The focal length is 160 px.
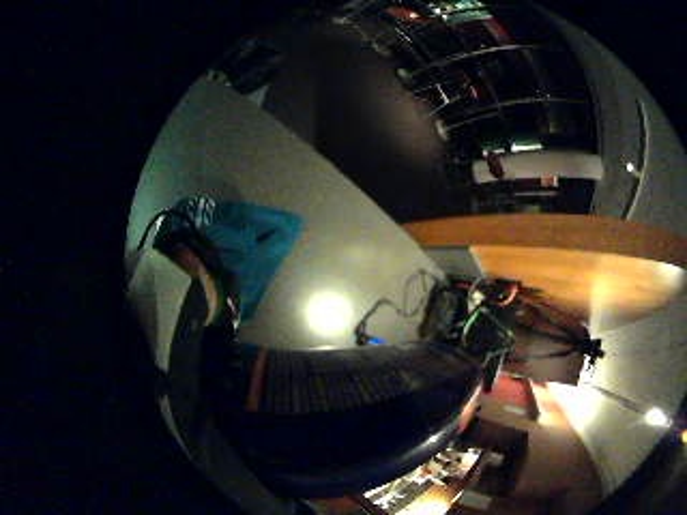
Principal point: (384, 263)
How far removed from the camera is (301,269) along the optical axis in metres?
0.391

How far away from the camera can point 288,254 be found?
36.8 centimetres

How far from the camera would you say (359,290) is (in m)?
0.502

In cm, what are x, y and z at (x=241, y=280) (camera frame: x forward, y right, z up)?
(27.5, -30.9, -3.7)

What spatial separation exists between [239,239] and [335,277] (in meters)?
0.271

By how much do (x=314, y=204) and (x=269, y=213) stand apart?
12.9 cm

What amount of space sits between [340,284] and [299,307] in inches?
5.28

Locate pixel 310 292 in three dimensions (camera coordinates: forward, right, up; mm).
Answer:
(402, -195, -78)

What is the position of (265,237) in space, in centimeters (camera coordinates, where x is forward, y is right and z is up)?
(31.4, -27.1, 5.9)

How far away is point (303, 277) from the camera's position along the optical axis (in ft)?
1.288

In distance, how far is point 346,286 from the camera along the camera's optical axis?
476 millimetres

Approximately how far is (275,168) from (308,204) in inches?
5.49

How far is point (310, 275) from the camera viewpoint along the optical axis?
405 mm

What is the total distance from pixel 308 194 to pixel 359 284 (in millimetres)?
308

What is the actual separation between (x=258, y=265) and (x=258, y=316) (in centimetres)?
12.4

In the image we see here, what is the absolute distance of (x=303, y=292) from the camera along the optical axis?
1.277 ft

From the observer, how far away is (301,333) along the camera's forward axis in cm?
37.4

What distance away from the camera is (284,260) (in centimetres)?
36.0
